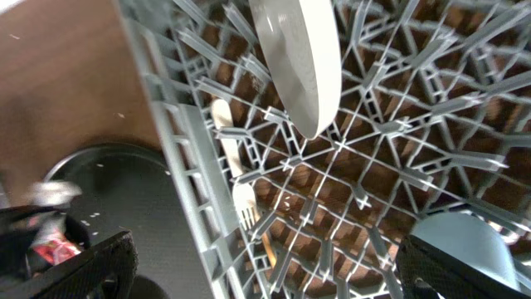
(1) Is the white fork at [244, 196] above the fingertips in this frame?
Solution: yes
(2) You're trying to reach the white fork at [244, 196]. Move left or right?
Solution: left
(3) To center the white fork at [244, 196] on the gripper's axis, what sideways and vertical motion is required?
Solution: left 2.4 cm, down 12.1 cm
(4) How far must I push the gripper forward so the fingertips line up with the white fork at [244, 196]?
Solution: about 20.7 cm
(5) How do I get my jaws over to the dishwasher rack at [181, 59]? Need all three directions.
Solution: left 11.1 cm, up 3.1 cm, forward 30.1 cm
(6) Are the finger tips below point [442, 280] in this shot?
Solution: no
